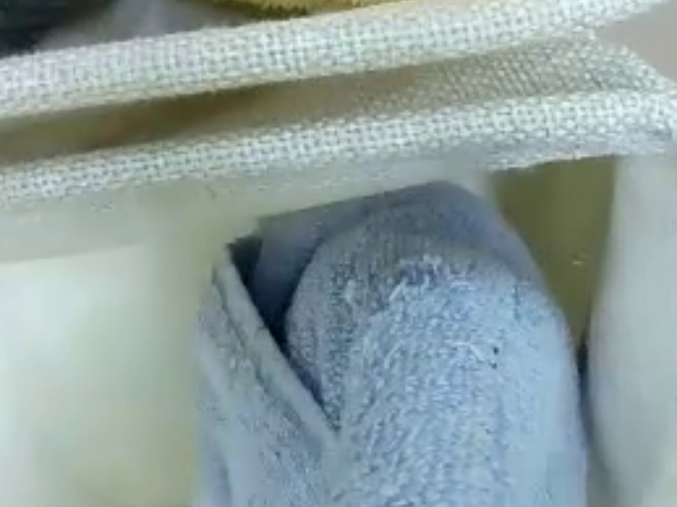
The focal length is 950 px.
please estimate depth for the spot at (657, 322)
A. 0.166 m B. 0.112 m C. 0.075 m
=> A
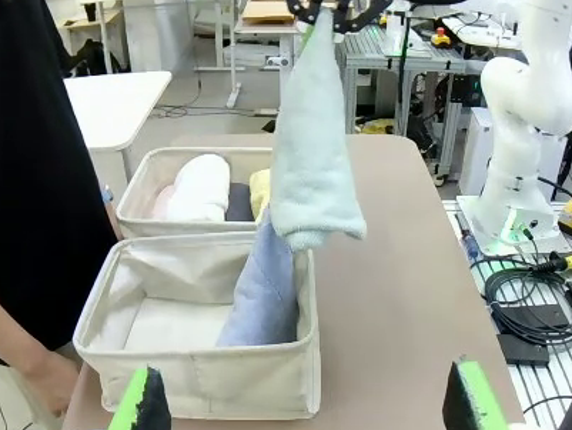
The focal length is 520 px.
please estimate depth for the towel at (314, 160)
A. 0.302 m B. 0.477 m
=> B
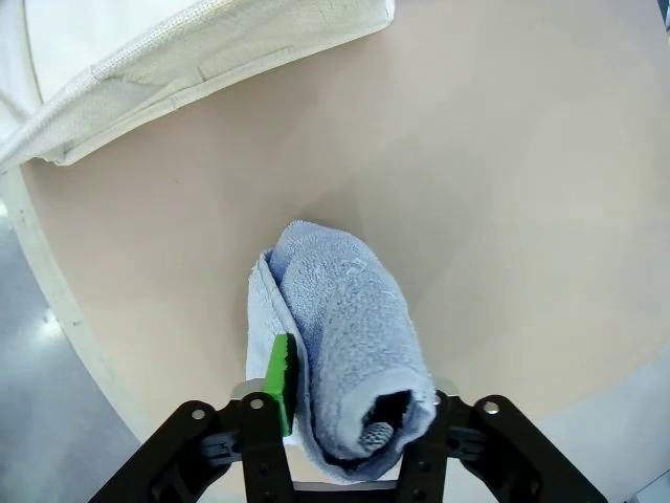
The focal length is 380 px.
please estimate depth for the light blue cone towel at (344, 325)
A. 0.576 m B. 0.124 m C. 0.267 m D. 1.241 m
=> B
